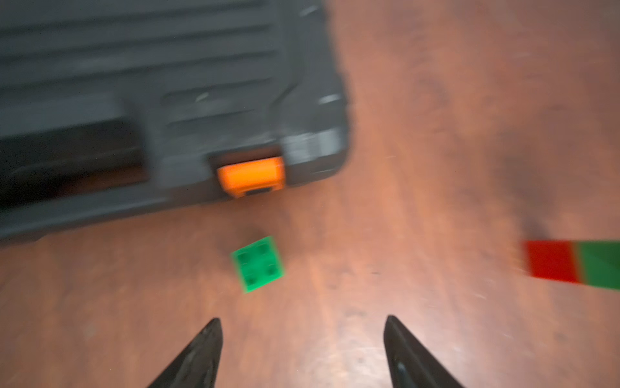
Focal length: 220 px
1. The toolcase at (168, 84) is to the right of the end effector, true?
no
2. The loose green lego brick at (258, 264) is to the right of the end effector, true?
no
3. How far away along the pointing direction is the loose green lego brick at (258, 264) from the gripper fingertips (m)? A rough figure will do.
It's 0.07m.
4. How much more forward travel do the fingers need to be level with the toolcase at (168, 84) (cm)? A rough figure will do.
It's 8cm.
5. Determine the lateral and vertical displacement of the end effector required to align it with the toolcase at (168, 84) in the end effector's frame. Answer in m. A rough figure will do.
The alignment correction needed for the toolcase at (168, 84) in the gripper's frame is 0.08m to the left and 0.09m up.
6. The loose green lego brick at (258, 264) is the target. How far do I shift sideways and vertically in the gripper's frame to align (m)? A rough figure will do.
It's 0.04m to the left and 0.03m down in the gripper's frame.
